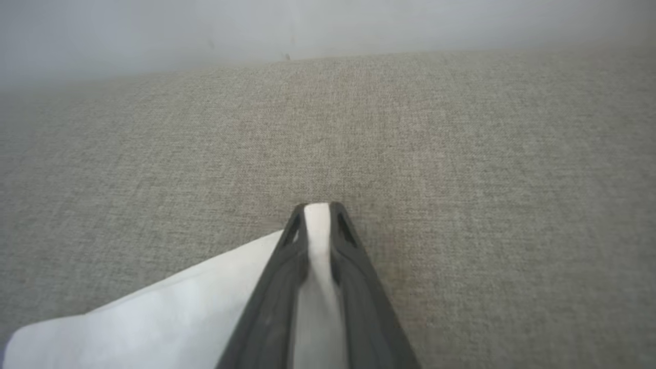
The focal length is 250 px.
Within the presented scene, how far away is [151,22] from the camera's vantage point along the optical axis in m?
0.225

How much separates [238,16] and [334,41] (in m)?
0.091

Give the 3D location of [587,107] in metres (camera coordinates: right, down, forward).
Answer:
(0.147, -0.042, 0.135)

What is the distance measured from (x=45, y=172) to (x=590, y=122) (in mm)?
308

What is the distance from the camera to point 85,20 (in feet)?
0.717

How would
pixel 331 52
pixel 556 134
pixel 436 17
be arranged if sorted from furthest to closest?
pixel 331 52 > pixel 436 17 > pixel 556 134

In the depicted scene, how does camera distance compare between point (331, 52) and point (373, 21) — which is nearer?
point (373, 21)

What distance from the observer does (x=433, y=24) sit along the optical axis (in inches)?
9.23

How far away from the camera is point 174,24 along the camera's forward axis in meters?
0.229

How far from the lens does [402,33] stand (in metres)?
0.242

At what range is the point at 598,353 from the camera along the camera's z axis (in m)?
0.079

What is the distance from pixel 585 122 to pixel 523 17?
0.543 feet

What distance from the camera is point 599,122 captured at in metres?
0.134

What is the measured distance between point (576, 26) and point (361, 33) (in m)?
0.219

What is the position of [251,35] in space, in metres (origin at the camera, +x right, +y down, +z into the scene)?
(-0.072, -0.142, 0.240)

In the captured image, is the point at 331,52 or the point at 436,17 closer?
the point at 436,17

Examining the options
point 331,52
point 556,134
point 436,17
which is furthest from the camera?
point 331,52

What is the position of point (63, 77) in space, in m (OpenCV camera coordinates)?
(-0.301, -0.120, 0.271)

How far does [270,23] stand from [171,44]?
10.3 centimetres

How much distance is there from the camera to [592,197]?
114mm

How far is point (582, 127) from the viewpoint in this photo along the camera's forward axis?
5.03 inches
